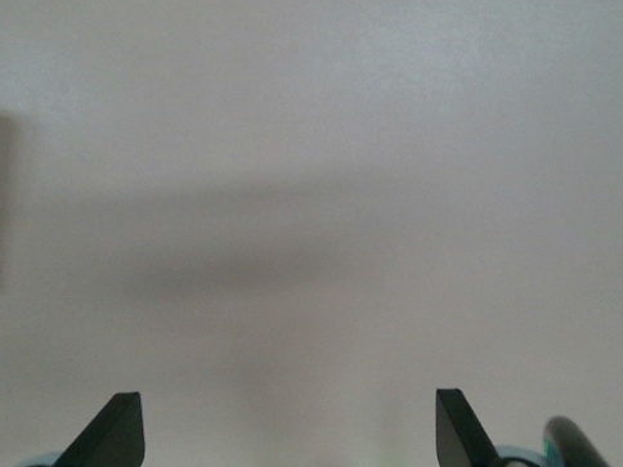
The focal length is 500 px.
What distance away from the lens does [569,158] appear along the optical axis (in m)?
0.594

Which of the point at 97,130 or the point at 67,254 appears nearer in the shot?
the point at 97,130

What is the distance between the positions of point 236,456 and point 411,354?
305mm

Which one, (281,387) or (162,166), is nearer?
(162,166)

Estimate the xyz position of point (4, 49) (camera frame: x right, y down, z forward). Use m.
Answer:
(-0.391, -0.235, 0.630)

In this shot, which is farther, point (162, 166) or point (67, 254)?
point (67, 254)

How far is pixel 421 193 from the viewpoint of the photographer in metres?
0.623

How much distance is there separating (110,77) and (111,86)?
11 millimetres

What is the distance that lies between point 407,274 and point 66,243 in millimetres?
465

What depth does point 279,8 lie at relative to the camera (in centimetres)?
58.5

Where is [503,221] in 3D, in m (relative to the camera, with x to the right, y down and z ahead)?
(0.243, -0.015, 0.622)

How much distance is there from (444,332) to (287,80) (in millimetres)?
386

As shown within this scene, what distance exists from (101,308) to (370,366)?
38.5cm

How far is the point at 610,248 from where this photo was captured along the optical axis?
2.022 ft

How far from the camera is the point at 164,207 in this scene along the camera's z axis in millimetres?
662

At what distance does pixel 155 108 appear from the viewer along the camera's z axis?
63.0 cm

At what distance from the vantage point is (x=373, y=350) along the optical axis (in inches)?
26.88

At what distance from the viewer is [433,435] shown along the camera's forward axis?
70.6 centimetres

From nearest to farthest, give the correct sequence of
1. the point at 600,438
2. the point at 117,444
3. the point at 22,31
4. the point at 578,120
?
1. the point at 117,444
2. the point at 578,120
3. the point at 22,31
4. the point at 600,438

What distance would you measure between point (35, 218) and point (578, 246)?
718 mm

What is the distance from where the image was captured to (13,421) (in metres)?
0.771

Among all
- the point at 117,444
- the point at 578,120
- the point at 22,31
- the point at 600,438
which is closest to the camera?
the point at 117,444

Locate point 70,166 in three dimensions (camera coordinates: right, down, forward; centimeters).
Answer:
(-31.9, -8.9, 66.1)
